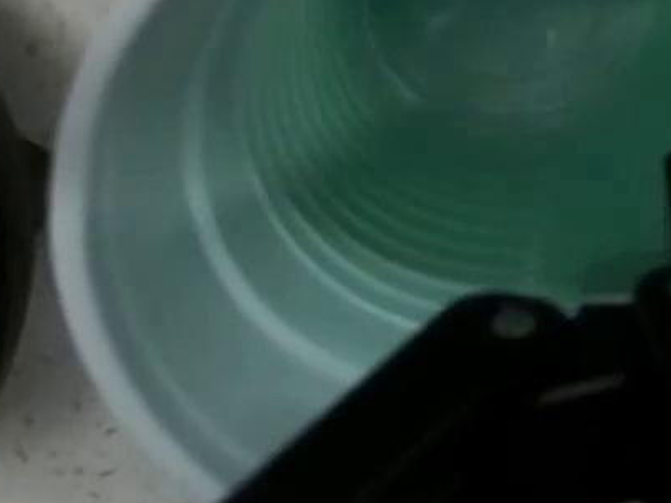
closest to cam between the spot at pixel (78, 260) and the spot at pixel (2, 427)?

The spot at pixel (78, 260)

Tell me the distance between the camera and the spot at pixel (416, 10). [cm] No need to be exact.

Roughly 22 cm

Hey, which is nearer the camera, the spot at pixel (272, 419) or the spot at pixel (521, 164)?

The spot at pixel (272, 419)

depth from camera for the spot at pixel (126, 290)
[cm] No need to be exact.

Roughly 16 cm

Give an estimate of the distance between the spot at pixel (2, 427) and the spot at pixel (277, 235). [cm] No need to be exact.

Roughly 14 cm

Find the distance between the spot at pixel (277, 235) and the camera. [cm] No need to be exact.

Roughly 19 cm

